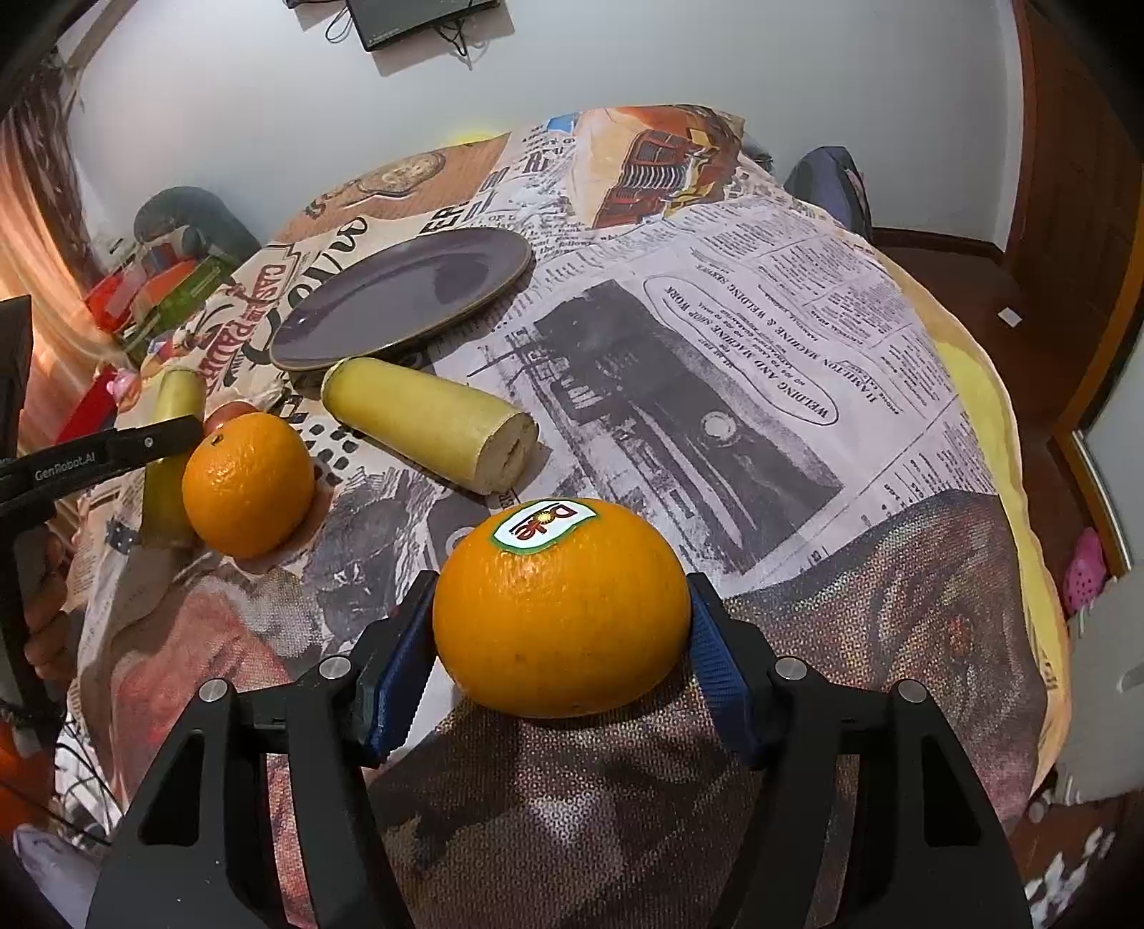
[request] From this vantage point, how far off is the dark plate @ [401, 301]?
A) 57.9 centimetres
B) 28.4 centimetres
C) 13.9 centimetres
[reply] B) 28.4 centimetres
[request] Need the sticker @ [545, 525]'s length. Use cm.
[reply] 2.0 centimetres
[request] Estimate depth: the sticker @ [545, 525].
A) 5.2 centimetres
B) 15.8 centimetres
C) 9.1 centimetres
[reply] C) 9.1 centimetres
